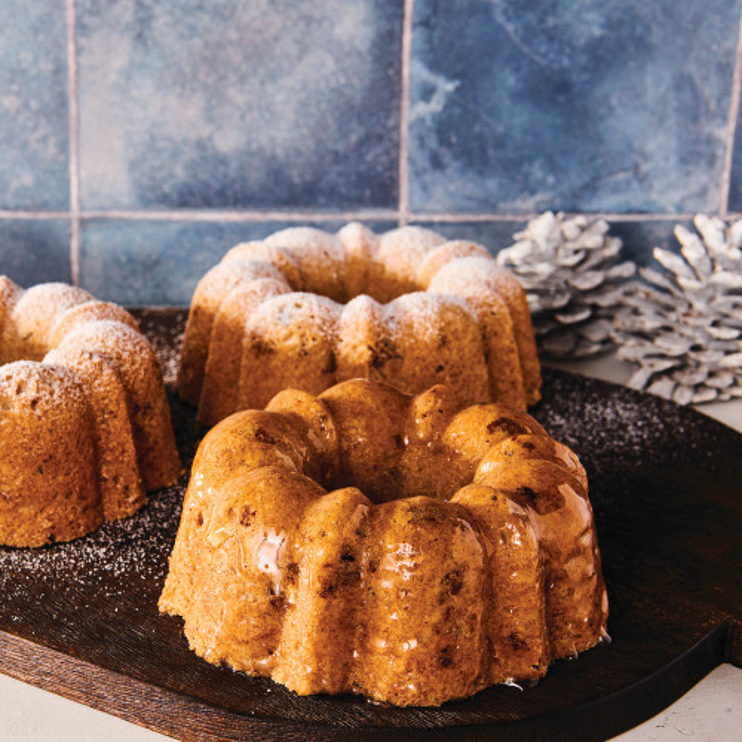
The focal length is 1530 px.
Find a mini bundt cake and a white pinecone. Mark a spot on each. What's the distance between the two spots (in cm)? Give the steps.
Mini bundt cake: pixel (388, 545), depth ≈ 37.6 cm
White pinecone: pixel (569, 281), depth ≈ 59.2 cm
Difference across the image ≈ 10.7 cm
Depth difference = 59.2 - 37.6 = 21.6 cm
Distance = sqrt(difference across the image^2 + depth difference^2) = sqrt(10.7^2 + 21.6^2) = 24.1 cm
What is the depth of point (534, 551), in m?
0.38
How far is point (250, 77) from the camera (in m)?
0.63
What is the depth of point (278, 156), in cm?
64.5
